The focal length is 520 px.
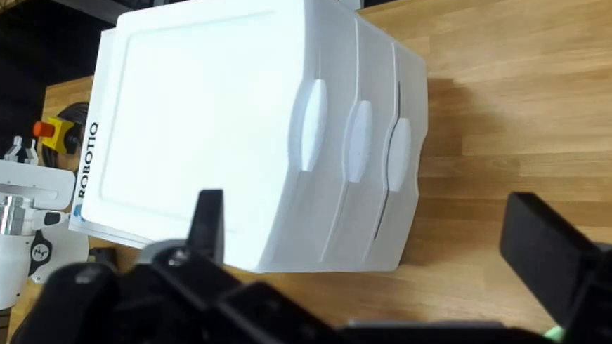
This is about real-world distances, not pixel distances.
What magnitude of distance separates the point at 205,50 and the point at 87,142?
616 mm

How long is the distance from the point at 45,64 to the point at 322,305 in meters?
1.890

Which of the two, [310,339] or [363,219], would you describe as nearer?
[310,339]

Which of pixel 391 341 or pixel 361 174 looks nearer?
pixel 391 341

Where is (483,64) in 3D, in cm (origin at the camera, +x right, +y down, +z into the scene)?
(22.1, -13.5, 65.9)

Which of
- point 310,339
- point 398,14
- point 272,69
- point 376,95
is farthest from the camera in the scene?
point 398,14

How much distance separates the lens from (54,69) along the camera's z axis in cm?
215.2

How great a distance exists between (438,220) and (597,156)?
19.0 cm

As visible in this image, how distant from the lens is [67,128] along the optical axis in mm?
1268

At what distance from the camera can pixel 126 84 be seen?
646mm

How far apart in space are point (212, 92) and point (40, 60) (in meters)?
1.909

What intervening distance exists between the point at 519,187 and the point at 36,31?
2.120m

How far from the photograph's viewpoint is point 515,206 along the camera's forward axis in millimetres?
159

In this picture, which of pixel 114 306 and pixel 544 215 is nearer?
pixel 114 306

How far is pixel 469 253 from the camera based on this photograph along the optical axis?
25.21 inches

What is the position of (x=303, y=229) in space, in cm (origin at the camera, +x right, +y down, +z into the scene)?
(-0.3, 5.3, 48.1)

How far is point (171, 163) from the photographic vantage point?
0.562 metres

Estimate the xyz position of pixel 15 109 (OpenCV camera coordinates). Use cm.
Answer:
(-117.6, -25.4, 200.0)

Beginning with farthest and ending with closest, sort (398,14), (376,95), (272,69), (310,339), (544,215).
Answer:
(398,14) → (376,95) → (272,69) → (544,215) → (310,339)

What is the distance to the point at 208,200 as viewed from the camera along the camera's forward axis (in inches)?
5.61

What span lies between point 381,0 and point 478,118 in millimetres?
1089

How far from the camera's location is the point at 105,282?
0.104 meters

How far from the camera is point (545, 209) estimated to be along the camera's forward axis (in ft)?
0.484
